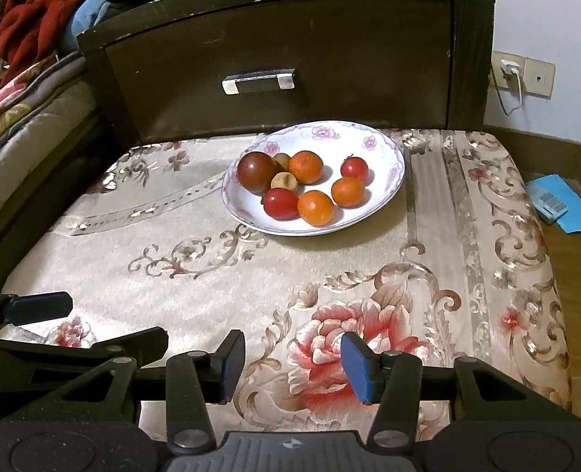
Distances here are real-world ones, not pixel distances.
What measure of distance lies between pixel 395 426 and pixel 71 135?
1.830ft

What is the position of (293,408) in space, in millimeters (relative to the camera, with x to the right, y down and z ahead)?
(2, 115, 207)

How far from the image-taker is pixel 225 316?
27.0 cm

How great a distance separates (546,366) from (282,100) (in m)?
0.393

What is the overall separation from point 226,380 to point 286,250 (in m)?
0.215

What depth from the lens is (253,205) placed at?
33.9 cm

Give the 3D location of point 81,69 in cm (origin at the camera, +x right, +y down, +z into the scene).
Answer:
(-32.9, -26.8, 41.7)

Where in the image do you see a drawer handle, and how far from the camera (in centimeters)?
[258, 81], 37.2 centimeters

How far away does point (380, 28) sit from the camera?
1.011 ft

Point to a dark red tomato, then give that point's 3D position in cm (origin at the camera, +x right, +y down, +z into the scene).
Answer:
(257, 171), at (-3.3, -6.3, 33.0)

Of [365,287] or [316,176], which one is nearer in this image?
[365,287]

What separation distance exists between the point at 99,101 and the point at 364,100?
1.383 ft

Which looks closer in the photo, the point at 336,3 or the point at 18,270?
the point at 336,3

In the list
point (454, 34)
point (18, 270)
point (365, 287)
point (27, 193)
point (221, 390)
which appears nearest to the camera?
point (221, 390)

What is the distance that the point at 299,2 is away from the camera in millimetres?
306

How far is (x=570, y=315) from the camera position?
456 millimetres

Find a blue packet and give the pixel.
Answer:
(561, 203)

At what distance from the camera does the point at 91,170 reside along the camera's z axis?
46.9 centimetres

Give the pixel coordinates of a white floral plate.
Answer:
[378,181]

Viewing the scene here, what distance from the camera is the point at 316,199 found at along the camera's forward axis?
293mm

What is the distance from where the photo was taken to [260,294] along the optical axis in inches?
11.00
